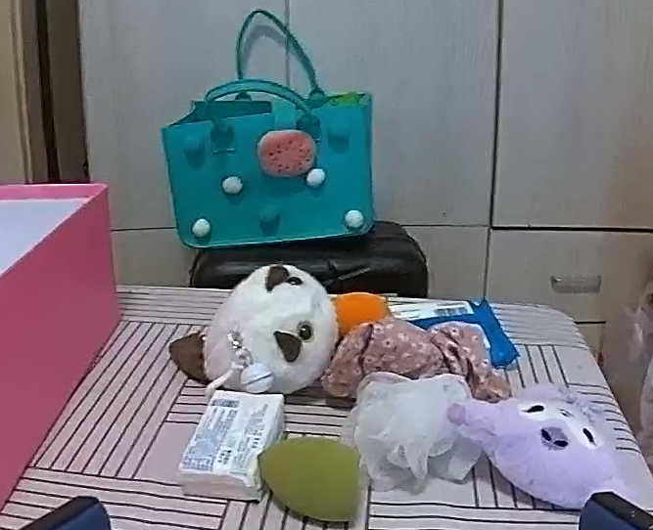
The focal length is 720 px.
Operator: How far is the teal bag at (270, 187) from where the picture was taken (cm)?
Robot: Roughly 108.6 cm from the viewpoint.
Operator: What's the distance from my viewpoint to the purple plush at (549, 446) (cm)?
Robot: 34.5 cm.
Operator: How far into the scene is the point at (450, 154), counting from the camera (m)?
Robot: About 1.255 m.
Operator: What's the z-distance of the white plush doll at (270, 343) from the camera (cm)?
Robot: Close to 42.4 cm.
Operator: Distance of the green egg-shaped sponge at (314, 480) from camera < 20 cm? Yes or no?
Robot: No
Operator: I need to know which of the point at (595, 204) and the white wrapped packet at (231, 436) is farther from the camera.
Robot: I think the point at (595, 204).
